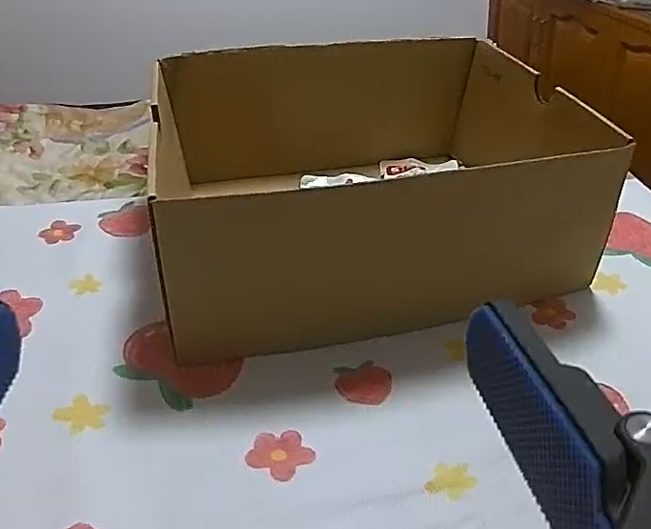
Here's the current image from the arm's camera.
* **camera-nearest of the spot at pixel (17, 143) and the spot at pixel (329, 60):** The spot at pixel (329, 60)
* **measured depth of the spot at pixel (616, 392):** 33.9 cm
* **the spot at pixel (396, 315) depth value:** 37.2 cm
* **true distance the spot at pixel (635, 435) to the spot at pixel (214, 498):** 24.7 cm
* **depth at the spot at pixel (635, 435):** 7.8 cm
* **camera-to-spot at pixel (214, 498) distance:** 28.3 cm
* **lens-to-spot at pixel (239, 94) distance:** 49.2 cm
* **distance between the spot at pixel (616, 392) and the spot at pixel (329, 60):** 35.9 cm
